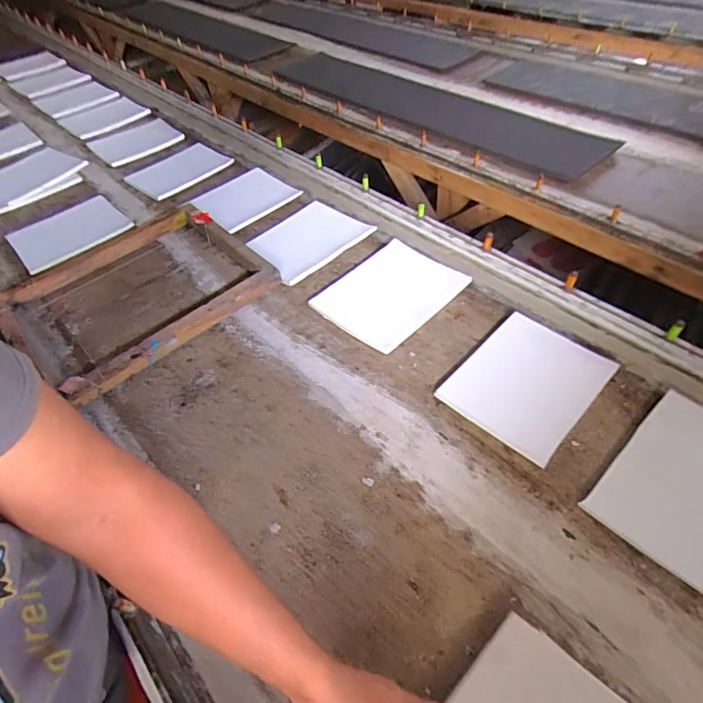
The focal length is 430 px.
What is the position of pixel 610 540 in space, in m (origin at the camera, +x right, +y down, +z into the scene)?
(0.350, 0.255, 0.583)

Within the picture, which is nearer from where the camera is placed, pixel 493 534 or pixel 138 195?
pixel 493 534

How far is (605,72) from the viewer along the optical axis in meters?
1.47

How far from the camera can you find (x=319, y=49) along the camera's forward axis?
5.785 ft

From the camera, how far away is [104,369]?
75.6 cm

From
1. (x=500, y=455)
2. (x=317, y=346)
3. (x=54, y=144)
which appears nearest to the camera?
(x=500, y=455)

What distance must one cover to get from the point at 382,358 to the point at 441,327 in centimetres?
13.6

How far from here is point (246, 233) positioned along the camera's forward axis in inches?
41.02

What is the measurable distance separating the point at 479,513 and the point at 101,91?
5.815ft

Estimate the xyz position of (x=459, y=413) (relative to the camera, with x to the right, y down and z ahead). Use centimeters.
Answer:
(18.0, 10.4, 72.2)

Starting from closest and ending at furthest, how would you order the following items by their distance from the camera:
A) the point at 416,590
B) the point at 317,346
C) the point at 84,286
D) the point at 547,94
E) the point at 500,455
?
the point at 416,590
the point at 500,455
the point at 317,346
the point at 84,286
the point at 547,94

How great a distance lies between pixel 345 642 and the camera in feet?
1.78

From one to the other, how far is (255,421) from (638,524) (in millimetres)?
584

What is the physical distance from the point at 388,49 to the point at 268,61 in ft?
1.67

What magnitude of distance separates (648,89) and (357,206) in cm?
107.2

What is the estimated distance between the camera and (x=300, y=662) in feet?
1.27

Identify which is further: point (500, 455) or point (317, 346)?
point (317, 346)

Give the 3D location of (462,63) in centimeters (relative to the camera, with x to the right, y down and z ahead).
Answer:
(42.2, -109.7, 164.6)

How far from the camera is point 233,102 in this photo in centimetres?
184.8

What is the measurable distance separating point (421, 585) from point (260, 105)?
68.81 inches

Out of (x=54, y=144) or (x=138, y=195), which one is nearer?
(x=138, y=195)

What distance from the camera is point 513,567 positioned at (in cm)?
57.4

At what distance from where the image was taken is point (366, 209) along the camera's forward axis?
109.0 cm
